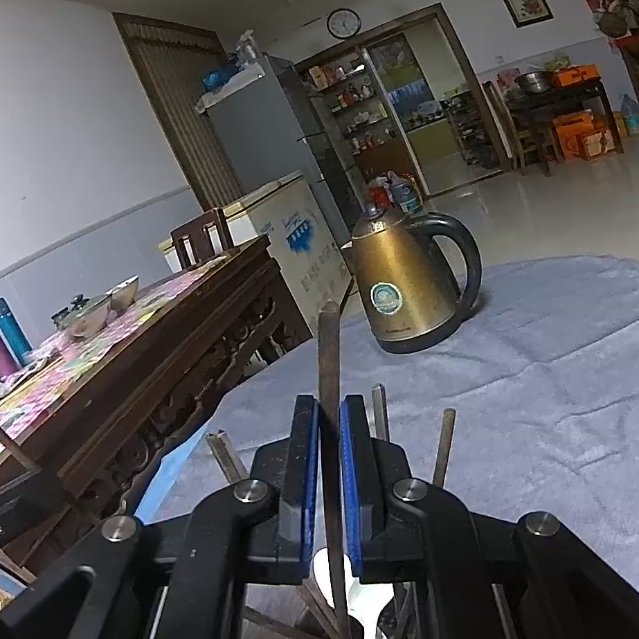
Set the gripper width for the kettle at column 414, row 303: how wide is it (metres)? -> It measures about 0.196 metres.
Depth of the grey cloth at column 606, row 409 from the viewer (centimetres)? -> 36.3 centimetres, roughly.
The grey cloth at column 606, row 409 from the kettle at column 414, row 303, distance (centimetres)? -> They're about 33.5 centimetres apart.
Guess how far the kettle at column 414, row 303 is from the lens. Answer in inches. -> The kettle at column 414, row 303 sits about 25.1 inches away.
